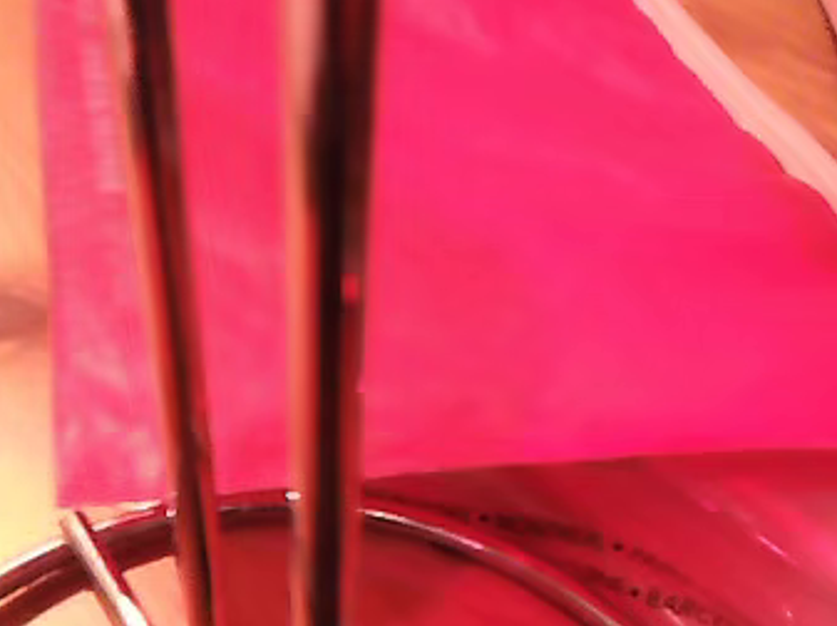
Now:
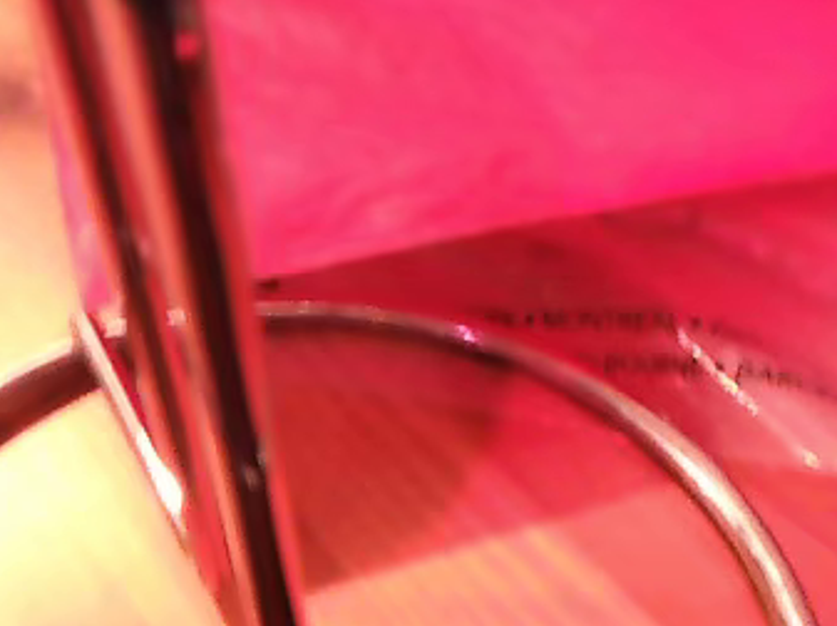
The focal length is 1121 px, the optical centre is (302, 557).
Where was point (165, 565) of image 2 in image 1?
out of view
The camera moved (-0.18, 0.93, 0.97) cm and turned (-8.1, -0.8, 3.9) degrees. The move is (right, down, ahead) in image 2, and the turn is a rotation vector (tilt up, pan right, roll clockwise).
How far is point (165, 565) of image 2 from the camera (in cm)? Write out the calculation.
Same point in image 1: out of view, so can't triangulate
Depth by eye: about 15.6 cm
